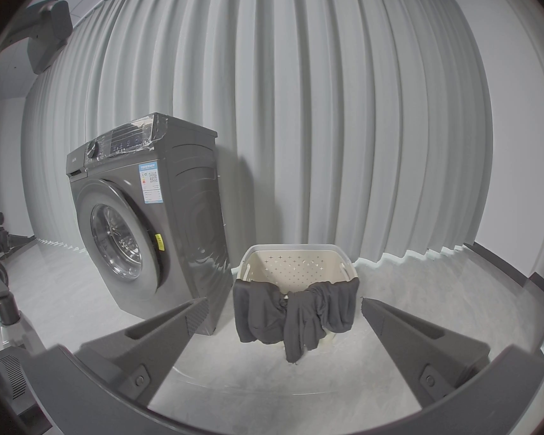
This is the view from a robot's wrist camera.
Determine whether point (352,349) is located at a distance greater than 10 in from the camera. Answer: Yes
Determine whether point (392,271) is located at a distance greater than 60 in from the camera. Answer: No
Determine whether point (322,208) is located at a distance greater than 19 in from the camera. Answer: Yes
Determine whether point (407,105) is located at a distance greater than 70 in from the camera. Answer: No
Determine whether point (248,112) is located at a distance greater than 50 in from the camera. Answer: No
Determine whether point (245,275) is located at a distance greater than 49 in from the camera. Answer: No
